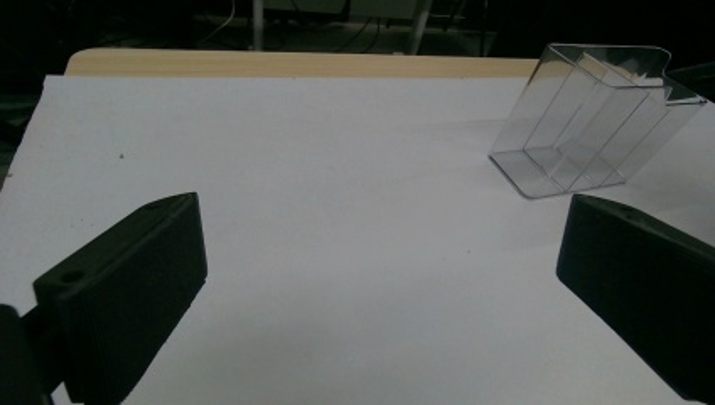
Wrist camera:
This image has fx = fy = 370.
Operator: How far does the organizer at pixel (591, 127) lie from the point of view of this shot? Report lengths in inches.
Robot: 10
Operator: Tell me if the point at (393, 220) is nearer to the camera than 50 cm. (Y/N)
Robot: Y
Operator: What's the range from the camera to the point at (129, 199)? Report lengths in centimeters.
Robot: 22
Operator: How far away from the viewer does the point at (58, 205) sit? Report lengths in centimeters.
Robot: 21
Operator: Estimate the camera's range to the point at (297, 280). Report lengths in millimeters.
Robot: 203
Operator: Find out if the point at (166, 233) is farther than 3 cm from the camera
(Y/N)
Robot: Y
